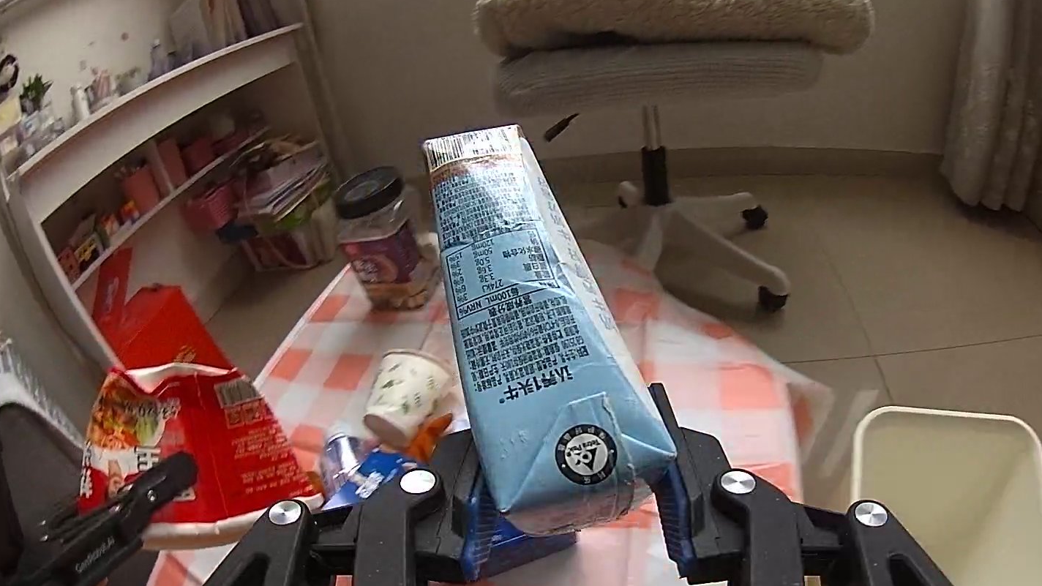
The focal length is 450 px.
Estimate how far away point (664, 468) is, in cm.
8.4
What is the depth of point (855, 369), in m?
0.681
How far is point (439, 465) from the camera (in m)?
0.086
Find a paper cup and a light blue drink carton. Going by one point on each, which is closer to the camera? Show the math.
Paper cup: pixel (412, 382), depth: about 39.4 cm
Light blue drink carton: pixel (574, 441), depth: about 8.0 cm
Compare the depths: 8.0 < 39.4
Closer to the camera: light blue drink carton
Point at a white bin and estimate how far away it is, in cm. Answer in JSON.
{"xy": [945, 457], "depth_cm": 31.7}
